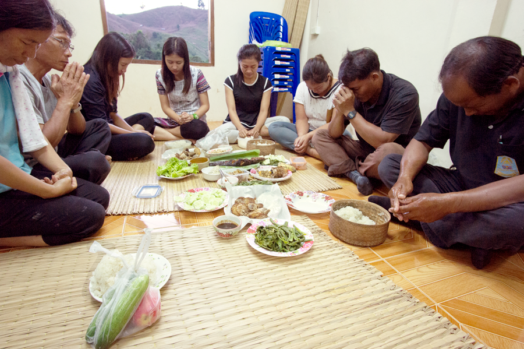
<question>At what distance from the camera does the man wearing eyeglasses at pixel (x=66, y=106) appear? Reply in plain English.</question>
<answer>I'd say 1354 mm.</answer>
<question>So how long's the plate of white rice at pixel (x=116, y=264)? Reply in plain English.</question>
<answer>My estimate is 229 mm.</answer>
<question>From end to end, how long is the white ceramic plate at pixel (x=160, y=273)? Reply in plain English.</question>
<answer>It measures roughly 257 mm.</answer>
